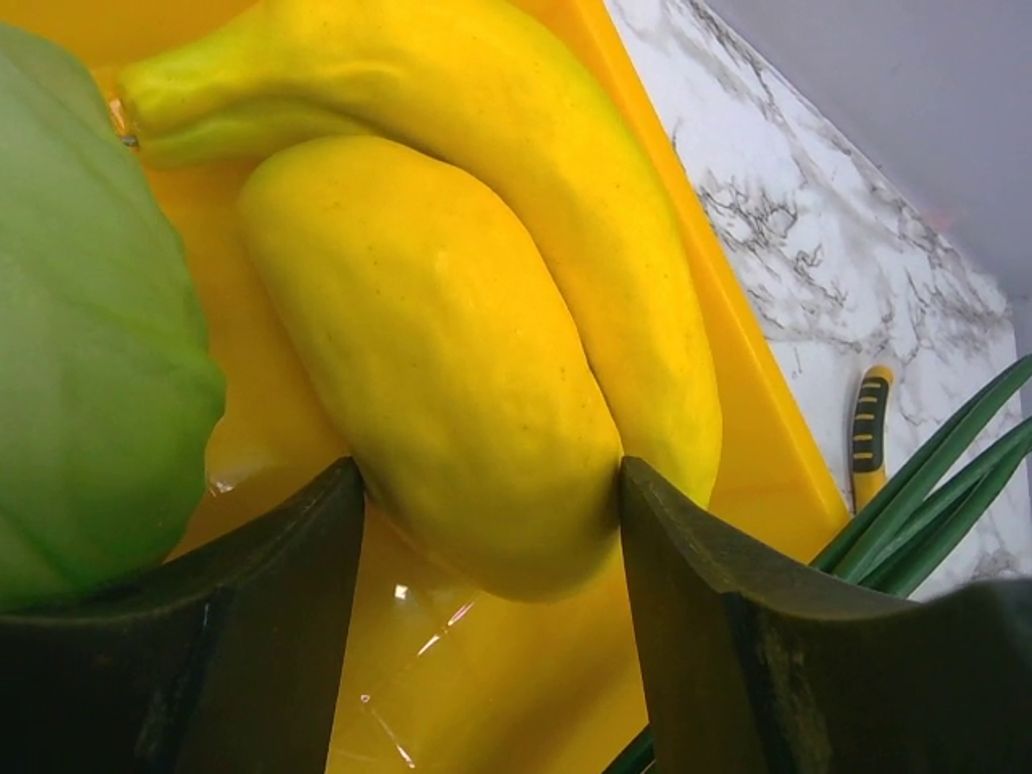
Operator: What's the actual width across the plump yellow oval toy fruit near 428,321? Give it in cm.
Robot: 5.1 centimeters
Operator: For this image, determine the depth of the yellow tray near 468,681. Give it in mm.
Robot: 172 millimeters
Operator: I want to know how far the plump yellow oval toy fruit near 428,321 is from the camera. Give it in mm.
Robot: 110 millimeters
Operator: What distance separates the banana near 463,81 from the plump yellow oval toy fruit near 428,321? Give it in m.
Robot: 0.046 meters
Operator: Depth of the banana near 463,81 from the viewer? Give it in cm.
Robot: 11.6 centimeters
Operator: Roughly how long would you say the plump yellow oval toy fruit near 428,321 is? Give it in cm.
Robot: 10.1 centimeters
